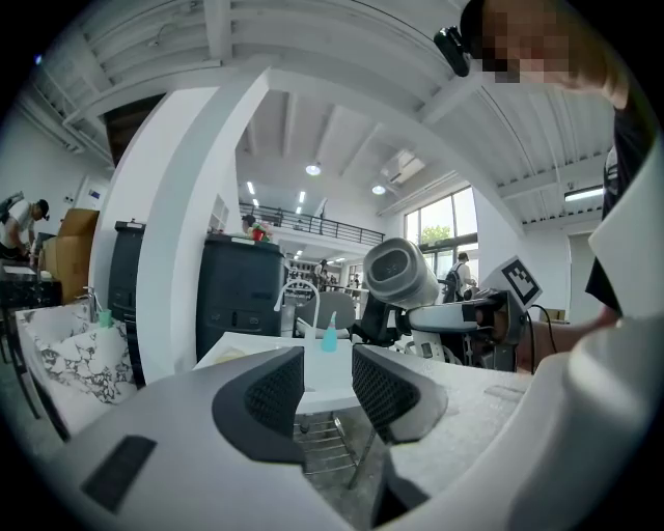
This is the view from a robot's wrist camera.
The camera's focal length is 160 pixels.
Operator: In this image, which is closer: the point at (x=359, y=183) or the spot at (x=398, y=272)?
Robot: spot at (x=398, y=272)
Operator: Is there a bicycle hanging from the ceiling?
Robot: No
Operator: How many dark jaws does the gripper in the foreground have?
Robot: The gripper has two dark jaws.
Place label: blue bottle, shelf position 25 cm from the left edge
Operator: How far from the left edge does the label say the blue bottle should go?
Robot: 25 cm
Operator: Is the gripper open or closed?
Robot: Open
